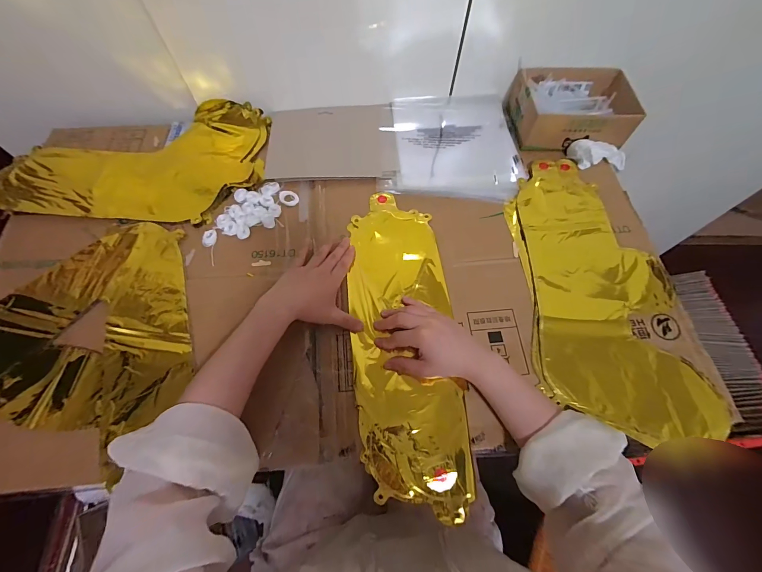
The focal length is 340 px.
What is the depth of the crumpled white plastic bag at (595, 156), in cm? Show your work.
Endpoints: (565, 154), (625, 155)
Actual span ~ 10.3 cm
Span in pixels = sqrt((625 - 565)**2 + (155 - 154)**2) = 60 px
Depth = focal length * actual span / span in pixels = 340 * 10.3 / 60 = 58.4 cm
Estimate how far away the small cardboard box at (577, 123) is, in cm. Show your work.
Endpoints: (503, 109), (643, 109)
Actual span ~ 24.4 cm
Span in pixels = 643 - 503 = 140 px
Depth = focal length * actual span / span in pixels = 340 * 24.4 / 140 = 59.3 cm
